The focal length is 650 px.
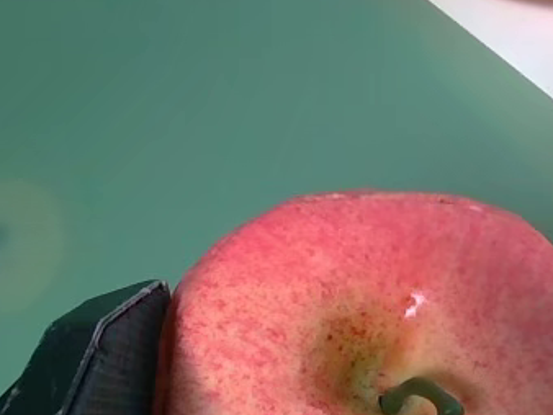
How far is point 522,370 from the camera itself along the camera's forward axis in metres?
0.080

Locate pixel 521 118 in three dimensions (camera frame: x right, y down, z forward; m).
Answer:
(0.080, -0.029, 0.210)

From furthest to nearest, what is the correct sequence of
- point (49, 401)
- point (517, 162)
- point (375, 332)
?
1. point (517, 162)
2. point (375, 332)
3. point (49, 401)

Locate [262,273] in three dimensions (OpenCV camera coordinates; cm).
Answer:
(-0.2, 0.9, 9.0)

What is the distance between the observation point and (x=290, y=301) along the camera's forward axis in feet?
0.286

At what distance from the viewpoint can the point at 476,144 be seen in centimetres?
20.6

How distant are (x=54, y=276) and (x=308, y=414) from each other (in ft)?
0.477

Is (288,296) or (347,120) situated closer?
(288,296)

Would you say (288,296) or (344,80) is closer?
(288,296)

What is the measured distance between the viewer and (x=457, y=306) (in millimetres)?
86

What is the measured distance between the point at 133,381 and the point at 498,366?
0.151 feet

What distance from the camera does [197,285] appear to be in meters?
0.091

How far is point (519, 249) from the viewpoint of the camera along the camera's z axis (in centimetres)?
9.1

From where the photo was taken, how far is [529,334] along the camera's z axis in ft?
0.270

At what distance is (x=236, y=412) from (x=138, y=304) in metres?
0.019

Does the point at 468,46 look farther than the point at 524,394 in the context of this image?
Yes

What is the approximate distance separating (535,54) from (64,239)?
0.565 ft

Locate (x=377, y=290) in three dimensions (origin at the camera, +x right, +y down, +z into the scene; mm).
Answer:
(14, 12, 89)

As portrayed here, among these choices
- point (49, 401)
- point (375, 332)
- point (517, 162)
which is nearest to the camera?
point (49, 401)

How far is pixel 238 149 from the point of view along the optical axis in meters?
0.217

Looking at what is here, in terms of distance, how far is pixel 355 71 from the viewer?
229 millimetres

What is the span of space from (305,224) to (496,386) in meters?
0.035
